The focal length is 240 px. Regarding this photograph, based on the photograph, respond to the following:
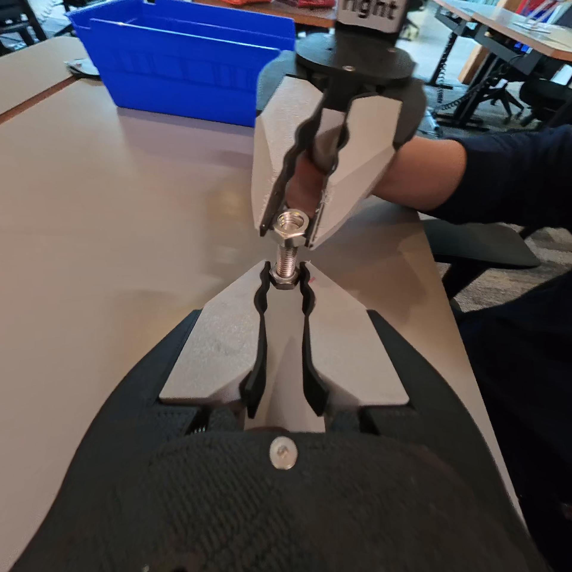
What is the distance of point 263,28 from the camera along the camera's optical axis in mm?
440

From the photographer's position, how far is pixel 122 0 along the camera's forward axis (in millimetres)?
385

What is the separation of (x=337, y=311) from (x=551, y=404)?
255 millimetres

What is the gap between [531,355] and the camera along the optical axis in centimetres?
23.6

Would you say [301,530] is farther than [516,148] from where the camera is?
No

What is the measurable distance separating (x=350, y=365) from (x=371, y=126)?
0.114 meters

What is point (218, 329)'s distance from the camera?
0.085 m

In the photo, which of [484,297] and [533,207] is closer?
[533,207]

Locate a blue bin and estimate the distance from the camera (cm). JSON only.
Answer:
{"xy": [185, 62], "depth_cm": 33.0}

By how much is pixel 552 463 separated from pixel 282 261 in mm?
275

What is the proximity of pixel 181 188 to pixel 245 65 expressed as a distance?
0.197 metres

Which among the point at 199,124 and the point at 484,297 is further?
the point at 484,297

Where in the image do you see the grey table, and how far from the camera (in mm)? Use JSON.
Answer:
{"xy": [93, 216], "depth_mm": 253}

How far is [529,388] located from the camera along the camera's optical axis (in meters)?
0.225

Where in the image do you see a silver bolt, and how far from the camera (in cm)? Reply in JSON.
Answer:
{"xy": [284, 259], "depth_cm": 11.5}

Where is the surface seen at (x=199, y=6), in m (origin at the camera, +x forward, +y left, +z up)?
(0.423, 0.153, 0.494)

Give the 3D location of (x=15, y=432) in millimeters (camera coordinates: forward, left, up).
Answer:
(147, 165, -90)

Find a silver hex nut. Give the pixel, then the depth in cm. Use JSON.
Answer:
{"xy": [290, 227], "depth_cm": 10.2}

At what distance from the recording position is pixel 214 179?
31.0 centimetres

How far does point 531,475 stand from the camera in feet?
0.658

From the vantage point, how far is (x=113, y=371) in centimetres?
17.1
